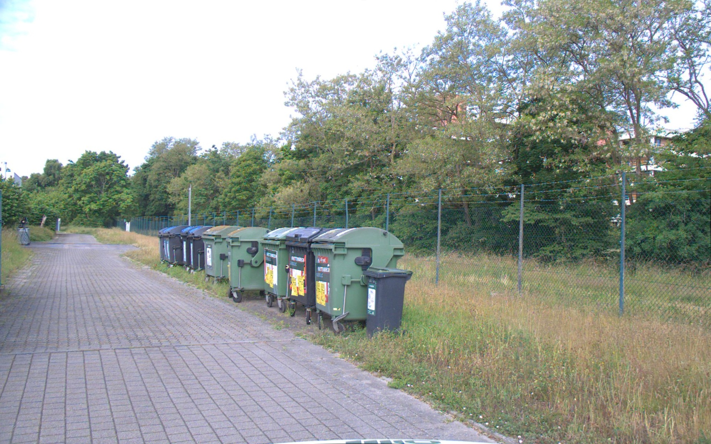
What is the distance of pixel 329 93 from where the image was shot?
54959 millimetres

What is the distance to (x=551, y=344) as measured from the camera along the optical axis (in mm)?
6541

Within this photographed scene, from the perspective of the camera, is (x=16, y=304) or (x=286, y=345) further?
(x=16, y=304)

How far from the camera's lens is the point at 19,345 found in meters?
6.95

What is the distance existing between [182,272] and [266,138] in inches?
2409

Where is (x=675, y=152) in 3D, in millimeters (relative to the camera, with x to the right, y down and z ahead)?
(12704, -2526, 24209)

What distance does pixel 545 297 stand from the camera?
12362mm

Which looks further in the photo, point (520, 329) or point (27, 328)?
point (27, 328)

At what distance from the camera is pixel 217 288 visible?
13414mm

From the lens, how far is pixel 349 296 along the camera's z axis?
314 inches

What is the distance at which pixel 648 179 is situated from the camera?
23078 mm

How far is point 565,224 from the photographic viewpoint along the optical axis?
29.1 m

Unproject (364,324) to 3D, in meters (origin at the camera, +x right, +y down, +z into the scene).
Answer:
(0.04, 1.42, 8.39)

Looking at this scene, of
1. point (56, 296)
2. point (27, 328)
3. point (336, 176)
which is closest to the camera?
point (27, 328)

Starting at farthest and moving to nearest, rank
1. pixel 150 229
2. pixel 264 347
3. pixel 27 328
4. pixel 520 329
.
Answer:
1. pixel 150 229
2. pixel 27 328
3. pixel 264 347
4. pixel 520 329

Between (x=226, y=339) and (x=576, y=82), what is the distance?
22085 mm

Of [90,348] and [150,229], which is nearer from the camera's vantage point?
[90,348]

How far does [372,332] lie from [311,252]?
6.07ft

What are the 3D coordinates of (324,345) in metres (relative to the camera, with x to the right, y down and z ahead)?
(-0.46, 1.53, 7.56)

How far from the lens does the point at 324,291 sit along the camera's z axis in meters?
8.50

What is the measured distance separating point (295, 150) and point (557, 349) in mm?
57453

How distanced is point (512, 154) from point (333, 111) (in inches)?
952

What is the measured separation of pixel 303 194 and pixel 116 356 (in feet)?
150
